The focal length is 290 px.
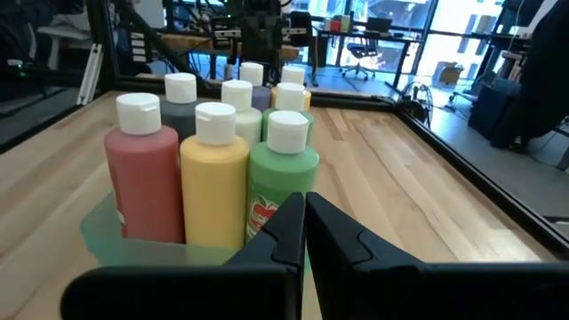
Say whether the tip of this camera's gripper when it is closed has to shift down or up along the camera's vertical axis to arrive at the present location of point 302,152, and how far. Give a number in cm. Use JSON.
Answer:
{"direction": "up", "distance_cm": 2.2}

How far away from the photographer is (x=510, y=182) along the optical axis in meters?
2.300

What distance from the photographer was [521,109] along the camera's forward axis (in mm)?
2753

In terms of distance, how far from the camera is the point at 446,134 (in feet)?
10.121

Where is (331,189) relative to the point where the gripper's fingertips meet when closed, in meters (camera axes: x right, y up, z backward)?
(0.059, -0.028, -0.310)

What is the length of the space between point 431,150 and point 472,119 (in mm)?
3351

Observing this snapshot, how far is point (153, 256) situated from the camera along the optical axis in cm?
21.7

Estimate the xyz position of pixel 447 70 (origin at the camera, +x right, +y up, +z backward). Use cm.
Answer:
(252.9, 133.5, -441.7)

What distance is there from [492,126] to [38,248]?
3679mm

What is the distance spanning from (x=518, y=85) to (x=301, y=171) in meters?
3.730

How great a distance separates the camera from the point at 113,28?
0.659 metres

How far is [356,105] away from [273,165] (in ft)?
2.049

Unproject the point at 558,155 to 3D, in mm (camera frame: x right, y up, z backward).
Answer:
(2649, 21, -2752)

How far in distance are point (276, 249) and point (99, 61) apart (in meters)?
0.754

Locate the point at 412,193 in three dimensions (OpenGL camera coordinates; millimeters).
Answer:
(195, -54, -434)

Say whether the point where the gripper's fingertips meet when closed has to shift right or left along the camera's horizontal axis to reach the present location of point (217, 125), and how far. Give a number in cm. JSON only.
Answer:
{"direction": "left", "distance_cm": 5.3}

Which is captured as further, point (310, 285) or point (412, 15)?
point (412, 15)

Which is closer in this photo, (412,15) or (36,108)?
(36,108)

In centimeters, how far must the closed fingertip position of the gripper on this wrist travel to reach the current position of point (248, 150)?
10.5

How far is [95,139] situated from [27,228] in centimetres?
21.5

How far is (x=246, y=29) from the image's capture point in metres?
0.515

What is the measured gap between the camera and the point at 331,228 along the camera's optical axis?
7.6cm

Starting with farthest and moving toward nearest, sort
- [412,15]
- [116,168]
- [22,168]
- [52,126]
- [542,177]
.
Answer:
[412,15] > [542,177] > [52,126] > [22,168] > [116,168]

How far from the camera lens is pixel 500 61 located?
3632 millimetres

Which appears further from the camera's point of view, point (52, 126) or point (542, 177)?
point (542, 177)

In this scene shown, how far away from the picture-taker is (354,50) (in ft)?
15.166

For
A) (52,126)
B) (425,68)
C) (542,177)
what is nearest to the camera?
(52,126)
